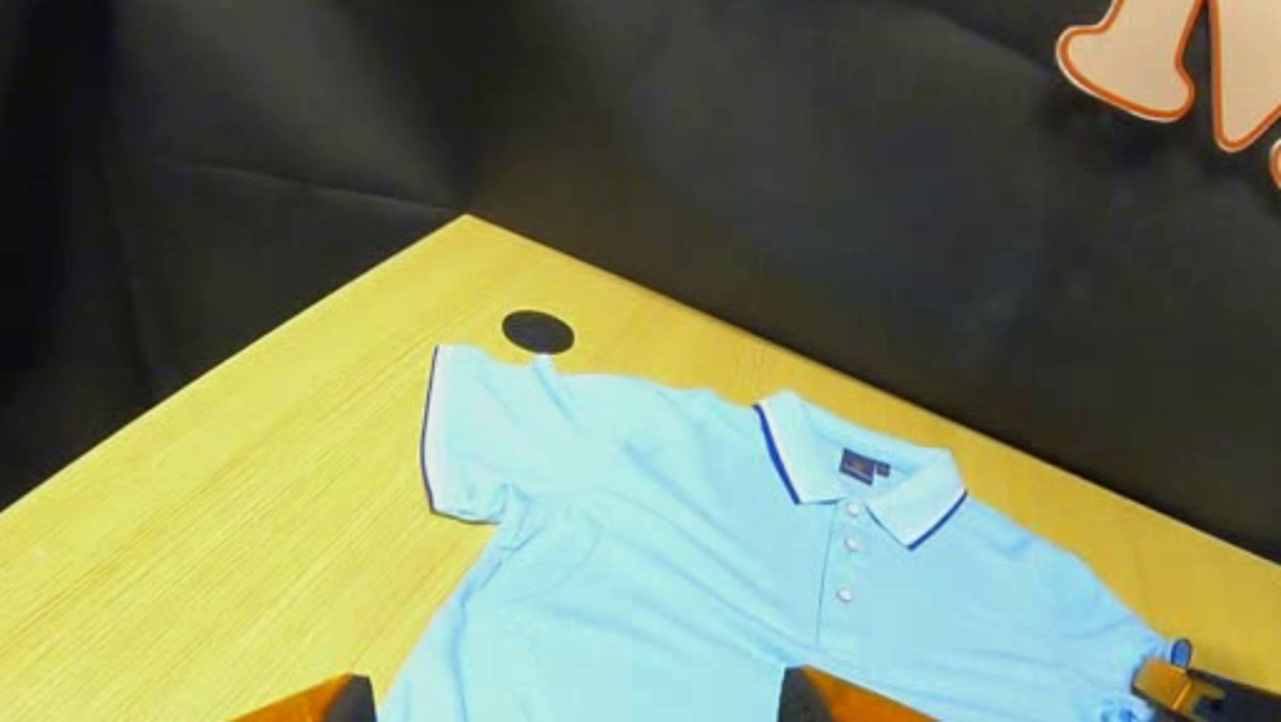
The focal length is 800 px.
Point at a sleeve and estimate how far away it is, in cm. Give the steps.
Location: (508, 443)
Edges: (422, 426), (582, 450)
Size in the image = √((582 − 422)² + (450 − 426)²) = 162 px
Real size ≈ 9.5 cm
Depth = focal length × real size ÷ size in the image = 800 × 9.5 ÷ 162 = 46.9 cm
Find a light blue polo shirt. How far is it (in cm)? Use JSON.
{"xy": [762, 543], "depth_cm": 44.5}
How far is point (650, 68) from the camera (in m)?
0.532
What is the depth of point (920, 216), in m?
0.530
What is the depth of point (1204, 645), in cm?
45.9
